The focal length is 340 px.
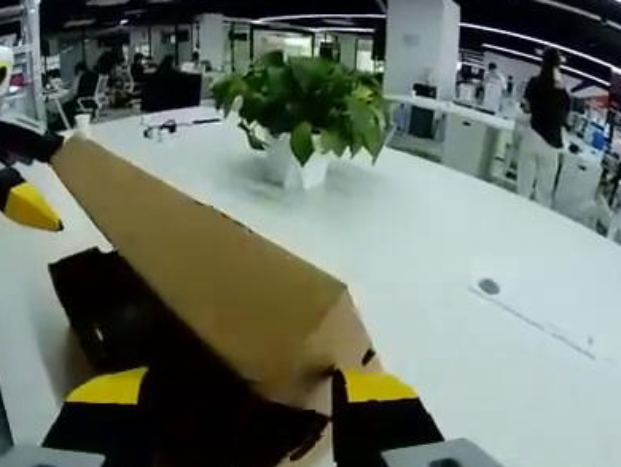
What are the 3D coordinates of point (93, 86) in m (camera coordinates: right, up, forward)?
(-3.245, 2.306, 4.017)

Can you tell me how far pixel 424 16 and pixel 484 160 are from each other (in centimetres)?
317.8

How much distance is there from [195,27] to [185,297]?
269.90 inches

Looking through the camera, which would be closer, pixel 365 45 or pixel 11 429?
pixel 11 429

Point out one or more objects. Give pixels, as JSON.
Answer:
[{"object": "raised lid", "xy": [209, 265]}]

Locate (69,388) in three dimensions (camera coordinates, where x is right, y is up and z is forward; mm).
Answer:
(-227, -158, 241)

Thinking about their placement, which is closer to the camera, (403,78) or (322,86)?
(322,86)

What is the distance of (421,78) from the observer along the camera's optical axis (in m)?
4.871

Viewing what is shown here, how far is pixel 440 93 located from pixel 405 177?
15.891 ft

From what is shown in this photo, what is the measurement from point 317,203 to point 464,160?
2.697 metres

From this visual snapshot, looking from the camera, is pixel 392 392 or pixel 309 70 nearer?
pixel 392 392

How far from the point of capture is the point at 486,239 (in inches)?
24.16

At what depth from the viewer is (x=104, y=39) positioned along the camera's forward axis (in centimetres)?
462.6

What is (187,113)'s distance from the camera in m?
1.489

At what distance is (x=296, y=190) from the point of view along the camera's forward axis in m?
0.724

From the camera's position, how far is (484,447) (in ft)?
0.806

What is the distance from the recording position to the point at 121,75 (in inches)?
180.01

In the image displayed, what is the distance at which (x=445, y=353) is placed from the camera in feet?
1.169
